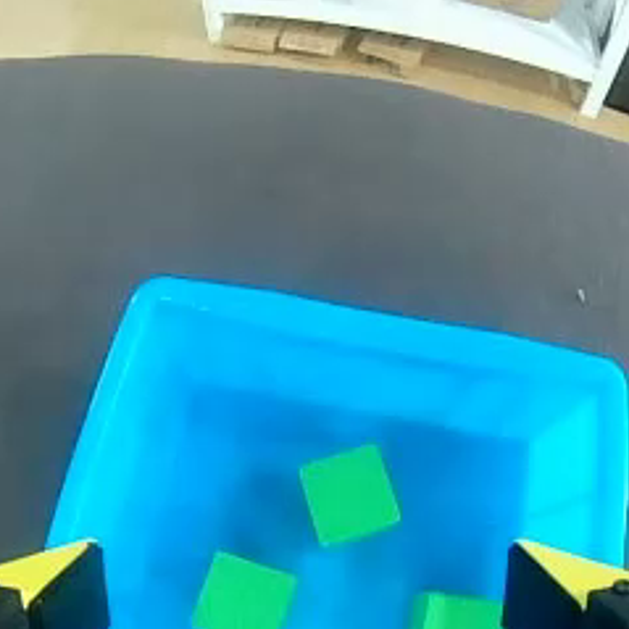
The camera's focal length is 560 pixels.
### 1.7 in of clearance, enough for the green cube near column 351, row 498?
Yes.

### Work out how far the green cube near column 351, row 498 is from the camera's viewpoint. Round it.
19 cm.

